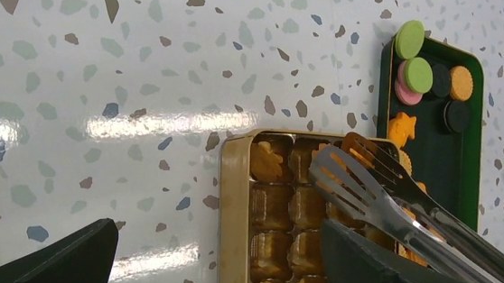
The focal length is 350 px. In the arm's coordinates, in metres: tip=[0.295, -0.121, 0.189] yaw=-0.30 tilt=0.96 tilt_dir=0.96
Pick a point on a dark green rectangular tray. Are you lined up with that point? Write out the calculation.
Dark green rectangular tray: at (445, 159)
Where the gripper would land if it went straight down: (143, 205)
Error right in the image ≈ 0.406 m
Error up in the image ≈ 0.054 m
Image right, in the arm's axes = (cos(yaw), sin(yaw)) = (cos(-0.30), sin(-0.30)) = (0.955, -0.296)
Image up, in the arm's axes = (-sin(yaw), cos(yaw)) = (0.296, 0.955)
Move = error right × image right + error up × image up = 0.406 × (0.955, -0.296) + 0.054 × (0.296, 0.955) = (0.404, -0.069) m
Target = tip + move = (0.295, -0.121) + (0.404, -0.069) = (0.699, -0.190) m
Distance to move = √(0.404² + (-0.069)²) = 0.410 m
Lined up (within 0.02 m)? 0.410 ≥ 0.02, so no
